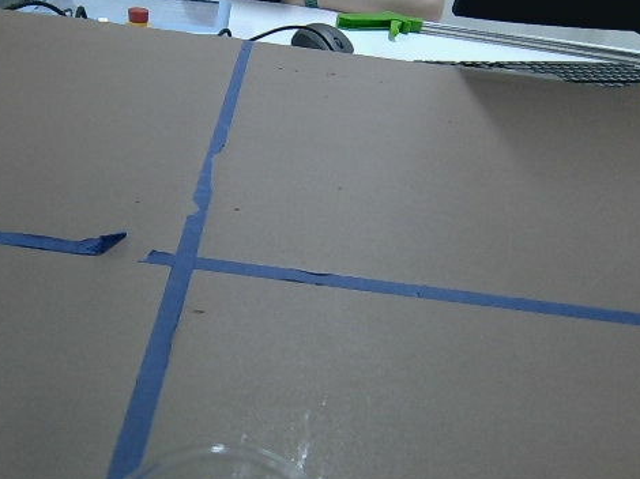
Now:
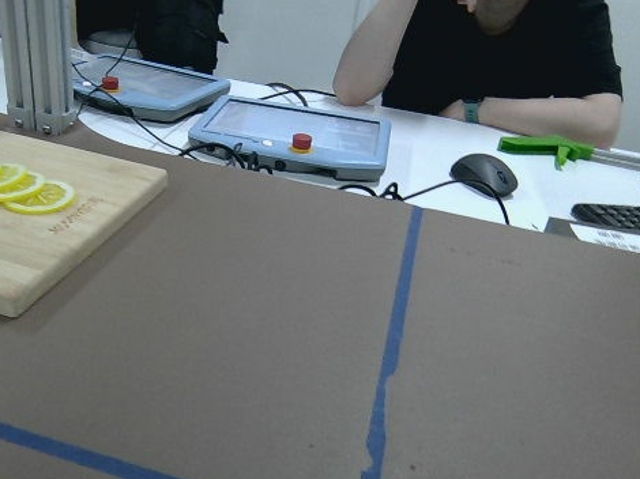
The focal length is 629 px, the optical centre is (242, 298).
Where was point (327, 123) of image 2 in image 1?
[165, 4]
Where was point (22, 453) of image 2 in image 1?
out of view
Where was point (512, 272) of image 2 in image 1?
[336, 82]
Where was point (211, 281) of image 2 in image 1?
[33, 96]
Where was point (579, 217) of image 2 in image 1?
hidden
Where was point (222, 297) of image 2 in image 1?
[45, 106]
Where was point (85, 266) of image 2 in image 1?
out of view
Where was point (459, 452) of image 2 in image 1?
[281, 197]
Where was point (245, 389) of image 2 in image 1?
[70, 168]
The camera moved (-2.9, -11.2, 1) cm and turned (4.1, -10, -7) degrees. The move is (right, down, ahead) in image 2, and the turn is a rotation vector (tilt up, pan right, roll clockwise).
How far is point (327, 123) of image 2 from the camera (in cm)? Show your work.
Match in image 1: (165, 4)
Lens distortion: small
Corrected for the turn = (165, 4) rotated by (-4.1, 10, 7) degrees = (308, 57)
Shift in y = 57 - 123 = -66 px
Pixels from centre = 57 - 298 = -241 px
Depth = (focal length * move down - pixels from centre * move ahead) / shift = (629 * (-11.2) - (-241) * 1) / (-66) = (-7044.8 - (-241)) / (-66) = -6803.8 / (-66) = 103.1 cm
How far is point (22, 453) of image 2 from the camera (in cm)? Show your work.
Match in image 1: out of view, so can't triangulate
Depth by eye: about 31.9 cm
